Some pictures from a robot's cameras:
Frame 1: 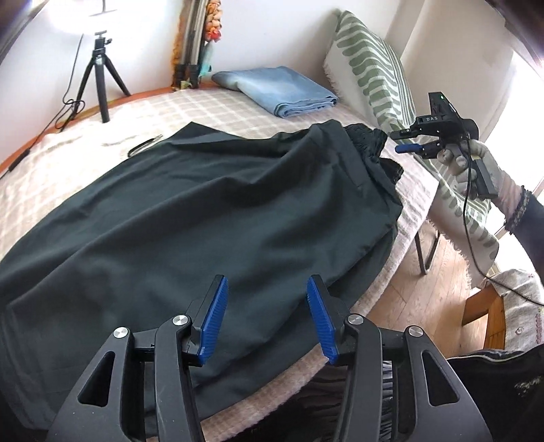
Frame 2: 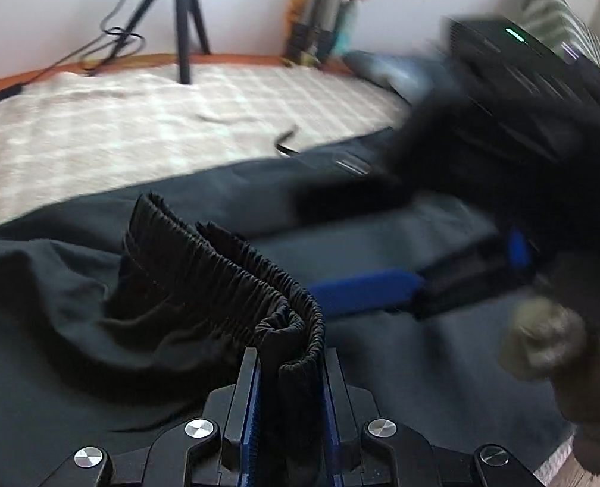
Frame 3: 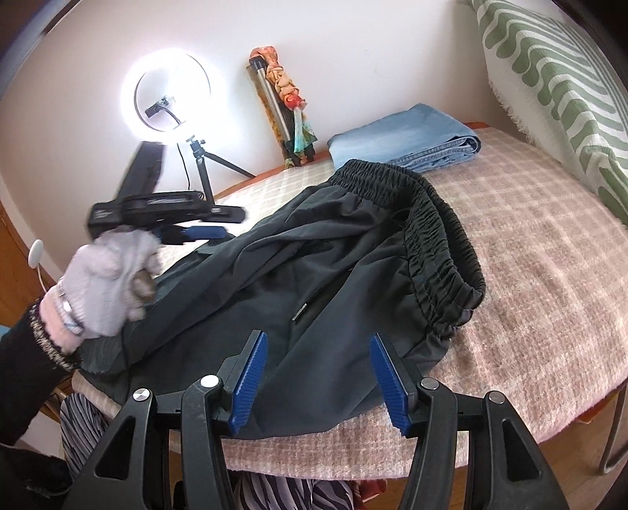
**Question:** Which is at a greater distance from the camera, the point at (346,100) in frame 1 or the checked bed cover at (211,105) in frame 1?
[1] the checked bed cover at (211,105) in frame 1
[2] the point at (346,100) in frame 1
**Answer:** [2] the point at (346,100) in frame 1

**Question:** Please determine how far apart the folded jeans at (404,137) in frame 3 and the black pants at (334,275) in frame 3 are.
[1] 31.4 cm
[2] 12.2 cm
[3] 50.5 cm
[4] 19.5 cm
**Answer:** [1] 31.4 cm

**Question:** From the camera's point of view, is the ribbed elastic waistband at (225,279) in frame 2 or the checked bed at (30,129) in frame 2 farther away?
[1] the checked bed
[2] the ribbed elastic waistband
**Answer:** [1] the checked bed

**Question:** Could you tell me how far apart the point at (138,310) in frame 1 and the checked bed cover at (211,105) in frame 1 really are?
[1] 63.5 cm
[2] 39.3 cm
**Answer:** [2] 39.3 cm

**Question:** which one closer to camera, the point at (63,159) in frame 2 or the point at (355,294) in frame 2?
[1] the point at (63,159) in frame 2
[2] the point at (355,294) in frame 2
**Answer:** [2] the point at (355,294) in frame 2

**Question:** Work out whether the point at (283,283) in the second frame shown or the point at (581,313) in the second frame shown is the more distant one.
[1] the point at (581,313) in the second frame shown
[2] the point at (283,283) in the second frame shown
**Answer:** [2] the point at (283,283) in the second frame shown

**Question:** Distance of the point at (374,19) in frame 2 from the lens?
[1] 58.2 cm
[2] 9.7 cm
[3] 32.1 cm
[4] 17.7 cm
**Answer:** [1] 58.2 cm

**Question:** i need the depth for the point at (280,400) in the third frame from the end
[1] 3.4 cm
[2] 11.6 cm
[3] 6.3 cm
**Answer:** [2] 11.6 cm

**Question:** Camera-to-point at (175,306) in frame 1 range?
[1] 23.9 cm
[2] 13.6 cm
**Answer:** [2] 13.6 cm

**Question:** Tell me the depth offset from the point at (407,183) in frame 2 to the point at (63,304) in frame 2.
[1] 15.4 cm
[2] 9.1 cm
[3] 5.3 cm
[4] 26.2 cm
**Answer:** [3] 5.3 cm

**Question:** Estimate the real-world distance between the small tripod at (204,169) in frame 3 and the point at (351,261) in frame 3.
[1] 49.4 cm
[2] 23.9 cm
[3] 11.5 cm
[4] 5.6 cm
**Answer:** [1] 49.4 cm

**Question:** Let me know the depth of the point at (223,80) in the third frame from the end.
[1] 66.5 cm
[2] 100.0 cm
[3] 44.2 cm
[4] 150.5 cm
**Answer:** [3] 44.2 cm

